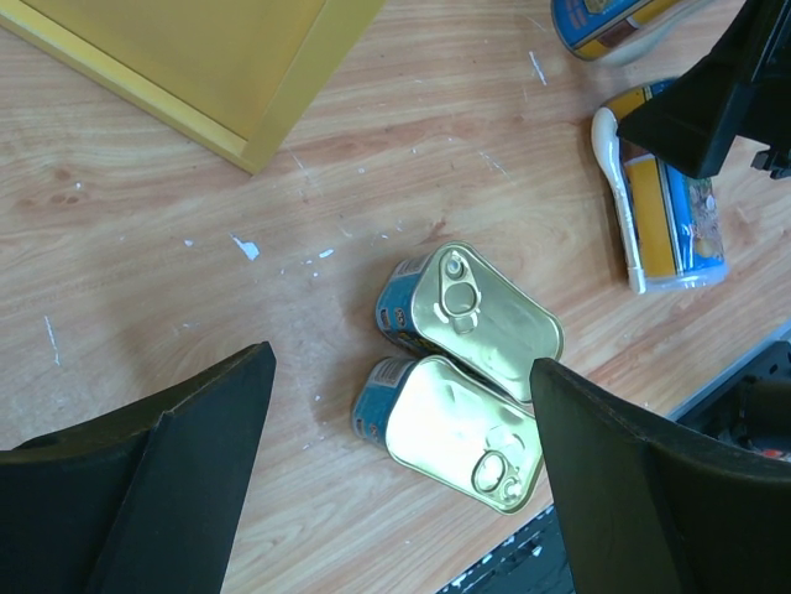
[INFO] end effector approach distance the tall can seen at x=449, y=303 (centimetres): 7.6
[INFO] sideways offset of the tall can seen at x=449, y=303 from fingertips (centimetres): right 2.3
